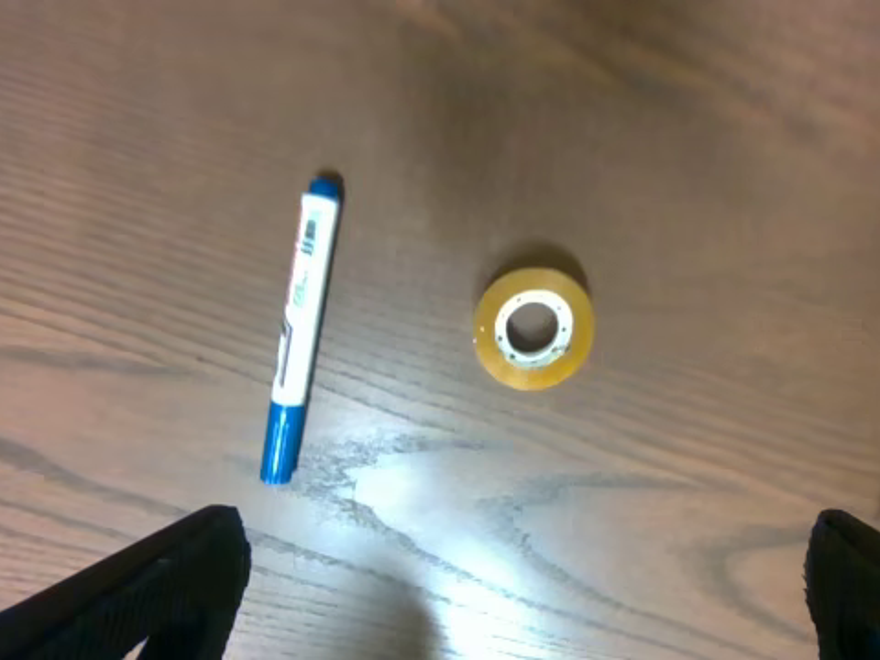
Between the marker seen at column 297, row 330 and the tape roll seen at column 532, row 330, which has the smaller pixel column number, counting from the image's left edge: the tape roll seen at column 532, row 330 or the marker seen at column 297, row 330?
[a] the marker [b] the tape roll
[a]
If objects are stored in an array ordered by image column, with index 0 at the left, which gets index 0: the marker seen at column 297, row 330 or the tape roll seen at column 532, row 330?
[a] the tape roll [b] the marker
[b]
